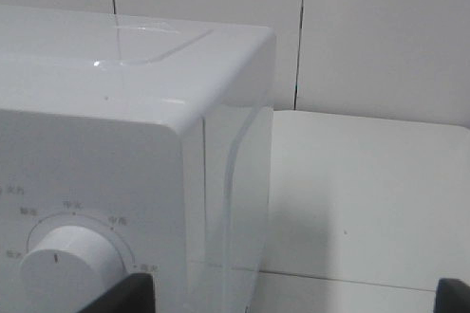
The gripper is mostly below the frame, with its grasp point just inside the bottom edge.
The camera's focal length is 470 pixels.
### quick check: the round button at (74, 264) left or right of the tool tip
Left.

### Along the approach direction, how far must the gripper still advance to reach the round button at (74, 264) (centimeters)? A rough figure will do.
7 cm.

